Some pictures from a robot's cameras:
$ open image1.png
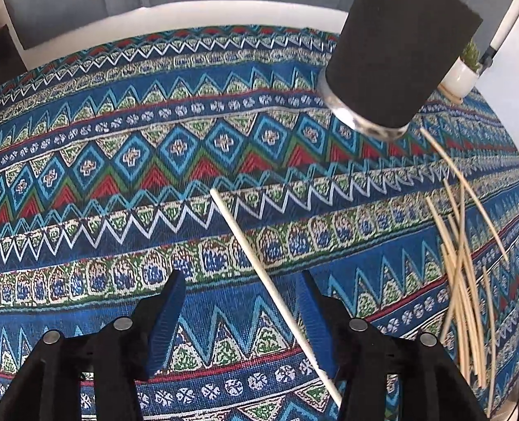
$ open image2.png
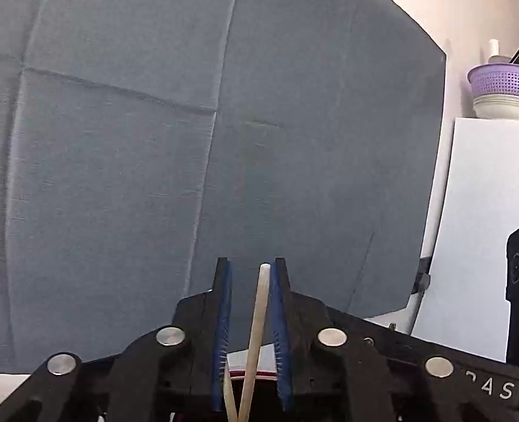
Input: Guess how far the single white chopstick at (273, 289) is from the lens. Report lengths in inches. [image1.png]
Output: 5.9 inches.
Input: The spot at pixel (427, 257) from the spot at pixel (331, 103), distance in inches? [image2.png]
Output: 21.1 inches.
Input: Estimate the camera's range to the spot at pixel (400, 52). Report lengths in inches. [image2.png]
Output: 22.8 inches.
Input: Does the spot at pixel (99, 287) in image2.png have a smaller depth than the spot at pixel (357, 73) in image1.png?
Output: No.
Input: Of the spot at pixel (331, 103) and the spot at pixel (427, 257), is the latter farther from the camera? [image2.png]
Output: Yes.
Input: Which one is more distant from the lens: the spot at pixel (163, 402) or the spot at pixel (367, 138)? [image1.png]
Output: The spot at pixel (367, 138).
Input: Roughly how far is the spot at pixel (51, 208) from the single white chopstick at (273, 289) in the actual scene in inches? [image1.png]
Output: 6.7 inches.
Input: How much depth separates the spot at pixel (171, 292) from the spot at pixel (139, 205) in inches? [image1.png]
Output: 2.4 inches.
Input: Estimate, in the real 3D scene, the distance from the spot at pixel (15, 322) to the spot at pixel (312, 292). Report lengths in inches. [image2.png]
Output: 16.3 inches.
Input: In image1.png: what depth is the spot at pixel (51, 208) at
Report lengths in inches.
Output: 5.6 inches.
